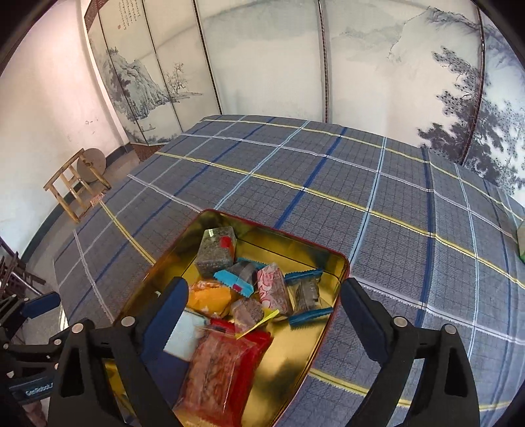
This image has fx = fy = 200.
Moving the blue-edged snack packet at pixel 306,296 over to the red bag at pixel 220,371 requires a horizontal shift in the frame to the left.
direction to move the blue-edged snack packet at pixel 306,296 to reach the orange pack at pixel 210,297, left or right: left
Since the grey block pack at pixel 217,251 won't move, the blue-edged snack packet at pixel 306,296 must go to the left in the image to meet it.
the depth move for the grey block pack at pixel 217,251 to reach the red bag at pixel 220,371, relative to the camera, is closer
In image terms, the vertical direction the red bag at pixel 220,371 must move to reach the blue-edged snack packet at pixel 306,296 is up.
